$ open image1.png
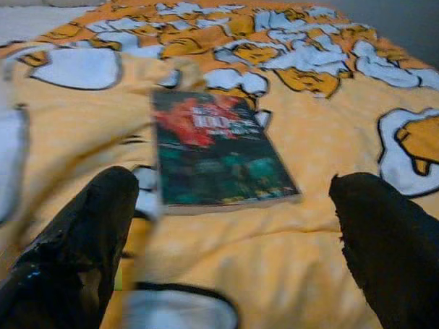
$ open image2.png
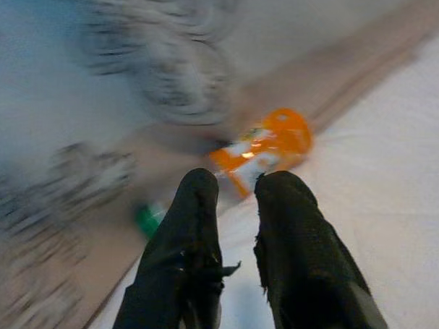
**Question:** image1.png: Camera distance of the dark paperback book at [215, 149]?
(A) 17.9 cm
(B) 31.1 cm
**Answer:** B

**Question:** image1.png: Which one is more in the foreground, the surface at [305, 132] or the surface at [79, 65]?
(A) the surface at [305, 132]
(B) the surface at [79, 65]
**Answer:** A

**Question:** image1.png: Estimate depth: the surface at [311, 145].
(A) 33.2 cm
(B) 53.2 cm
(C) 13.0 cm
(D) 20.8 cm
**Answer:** A

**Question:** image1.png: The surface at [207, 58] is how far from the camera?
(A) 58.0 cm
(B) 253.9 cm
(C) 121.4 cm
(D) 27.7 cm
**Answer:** A

